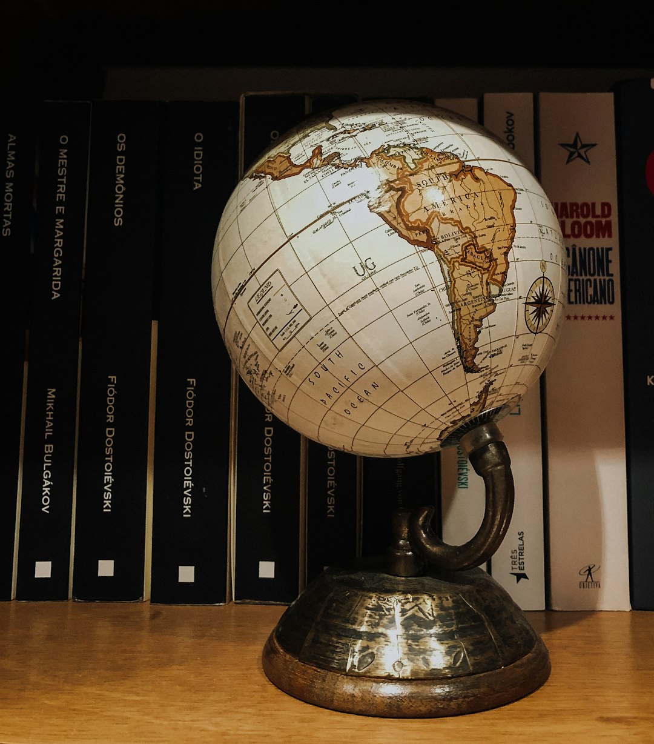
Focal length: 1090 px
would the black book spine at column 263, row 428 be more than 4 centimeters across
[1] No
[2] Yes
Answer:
[1]
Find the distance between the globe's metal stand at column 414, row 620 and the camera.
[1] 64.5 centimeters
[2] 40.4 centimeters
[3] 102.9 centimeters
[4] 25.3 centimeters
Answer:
[2]
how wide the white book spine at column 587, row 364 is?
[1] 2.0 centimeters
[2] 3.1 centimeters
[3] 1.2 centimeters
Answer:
[2]
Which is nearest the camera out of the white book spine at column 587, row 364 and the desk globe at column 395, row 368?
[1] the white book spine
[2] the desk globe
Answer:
[2]
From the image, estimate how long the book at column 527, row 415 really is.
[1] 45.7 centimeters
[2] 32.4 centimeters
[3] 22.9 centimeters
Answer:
[3]
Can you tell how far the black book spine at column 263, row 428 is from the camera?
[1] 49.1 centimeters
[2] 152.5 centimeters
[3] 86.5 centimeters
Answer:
[1]
